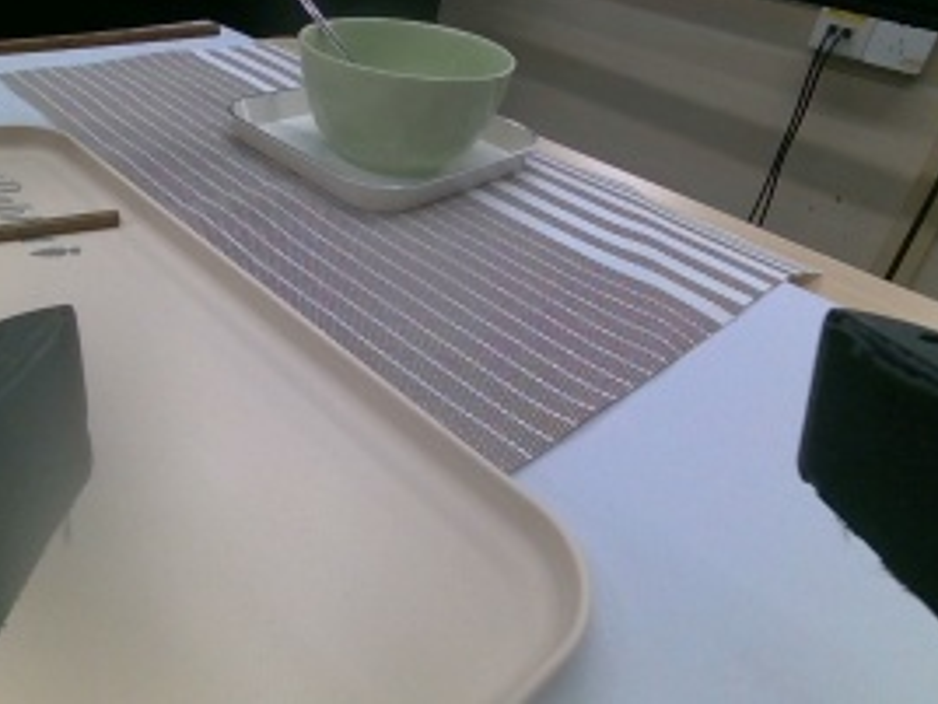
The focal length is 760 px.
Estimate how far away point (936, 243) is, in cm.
127.0
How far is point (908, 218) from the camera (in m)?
1.276
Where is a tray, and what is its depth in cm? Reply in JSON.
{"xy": [505, 141], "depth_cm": 48.1}
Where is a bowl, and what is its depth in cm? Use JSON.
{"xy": [404, 103], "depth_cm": 38.4}
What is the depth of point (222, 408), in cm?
25.4
